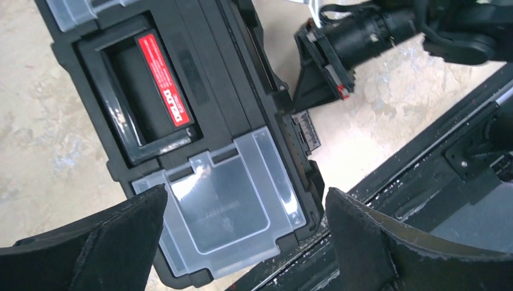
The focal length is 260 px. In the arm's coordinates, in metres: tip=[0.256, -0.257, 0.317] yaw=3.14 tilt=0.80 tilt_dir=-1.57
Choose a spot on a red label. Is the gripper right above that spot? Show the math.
Red label: pixel (166, 85)
Where the gripper would land: (251, 168)
Offset right in the image ≈ -0.079 m
Offset up in the image ≈ 0.078 m
Image right, in the arm's axes = (cos(yaw), sin(yaw)) = (cos(3.14), sin(3.14)) = (-1.000, 0.002)
Image up, in the arm's axes = (-sin(yaw), cos(yaw)) = (-0.002, -1.000)
Move = offset right × image right + offset up × image up = -0.079 × (-1.000, 0.002) + 0.078 × (-0.002, -1.000) = (0.079, -0.078) m
Target = tip + move = (0.256, -0.257) + (0.079, -0.078) = (0.335, -0.335) m
Distance to move = √(0.079² + (-0.078)²) = 0.111 m
Lined up (within 0.02 m)? 0.111 ≥ 0.02, so no
